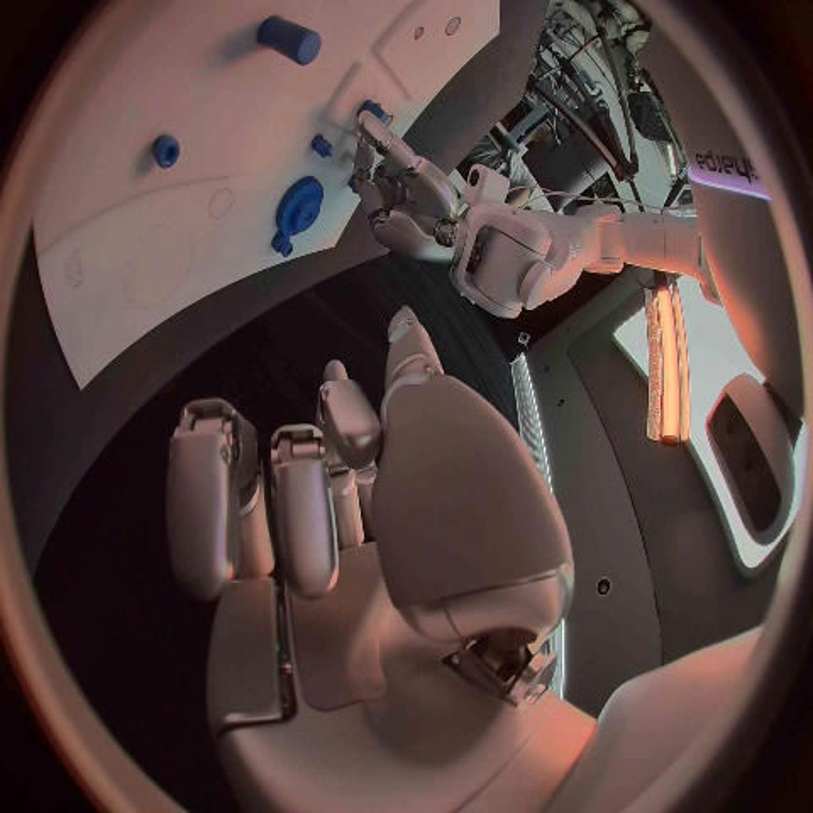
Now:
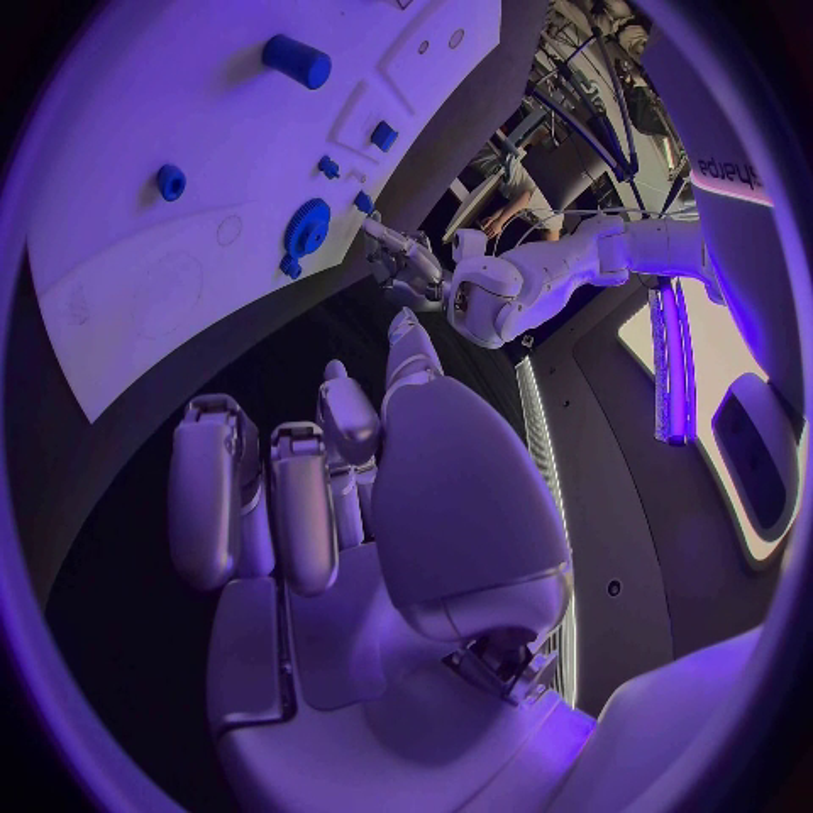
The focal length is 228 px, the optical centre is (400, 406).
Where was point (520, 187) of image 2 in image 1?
[521, 184]
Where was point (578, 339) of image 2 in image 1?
[574, 339]
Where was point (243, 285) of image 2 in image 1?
[234, 260]
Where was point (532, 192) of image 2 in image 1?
[533, 189]
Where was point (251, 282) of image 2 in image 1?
[242, 257]
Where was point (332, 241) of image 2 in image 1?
[325, 222]
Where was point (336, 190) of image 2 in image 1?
[329, 170]
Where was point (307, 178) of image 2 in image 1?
[300, 156]
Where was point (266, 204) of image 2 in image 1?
[259, 179]
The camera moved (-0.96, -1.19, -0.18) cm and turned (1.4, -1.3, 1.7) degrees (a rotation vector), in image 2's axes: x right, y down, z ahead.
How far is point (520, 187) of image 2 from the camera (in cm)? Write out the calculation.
Same point in image 1: (521, 184)
Lens distortion: too large to triangulate
Depth ≈ 131.3 cm
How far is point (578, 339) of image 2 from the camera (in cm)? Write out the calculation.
Same point in image 1: (574, 339)
Lens distortion: too large to triangulate
Depth ≈ 200.7 cm
